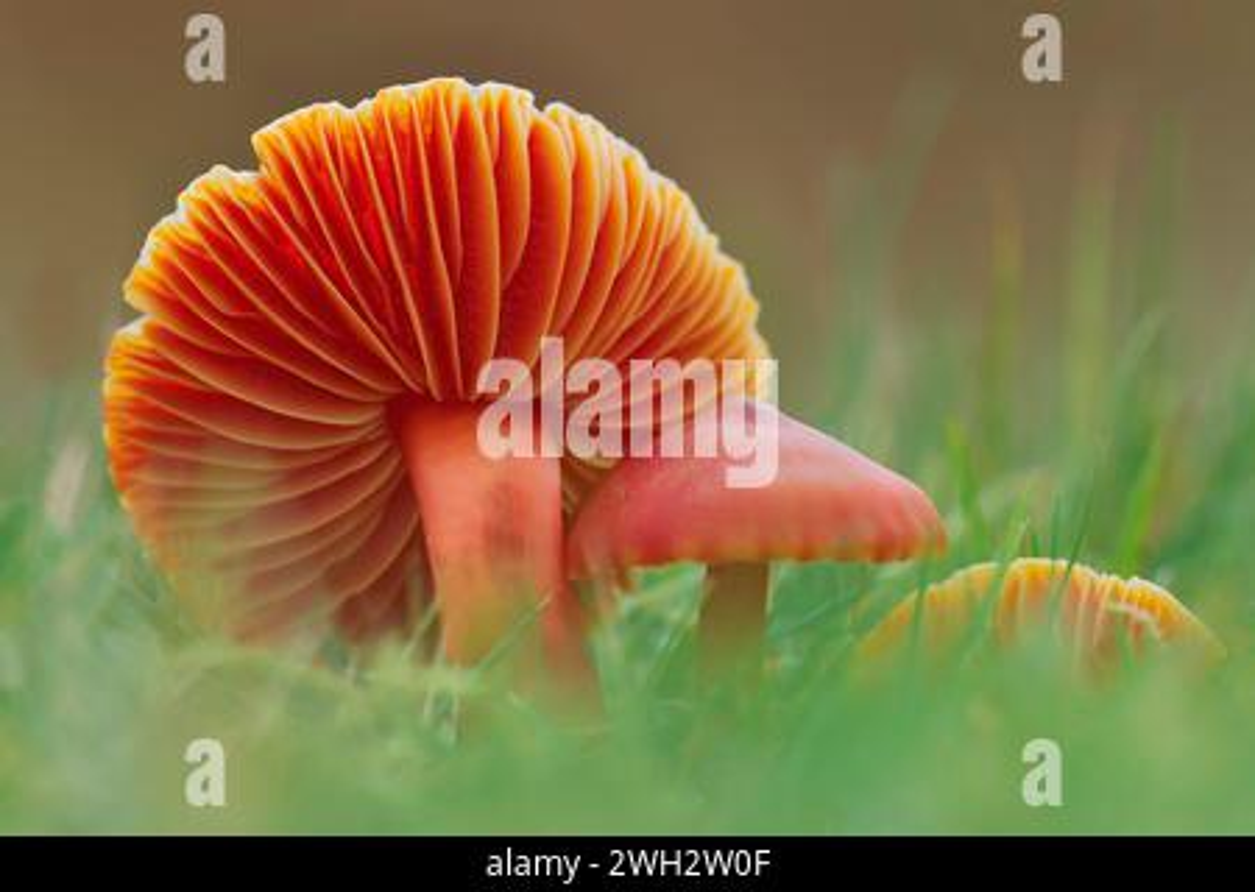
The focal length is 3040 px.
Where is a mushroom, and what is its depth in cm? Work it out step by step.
Position in the image: (389, 363)
Edge pixels: (165, 570), (634, 151)
Span in the image = sqrt((634 - 165)^2 + (570 - 151)^2) = 629 px
Physical span ≈ 5.7 cm
Distance = focal length * physical span / span in the image = 3040 * 5.7 / 629 = 27.5 cm
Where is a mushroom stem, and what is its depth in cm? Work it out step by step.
Position in the image: (492, 542)
Edge pixels: (430, 402), (564, 678)
Span in the image = sqrt((564 - 430)^2 + (678 - 402)^2) = 307 px
Physical span ≈ 2.7 cm
Distance = focal length * physical span / span in the image = 3040 * 2.7 / 307 = 26.7 cm
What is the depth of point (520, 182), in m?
0.270
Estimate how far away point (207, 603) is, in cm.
27.9
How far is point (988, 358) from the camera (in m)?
0.347
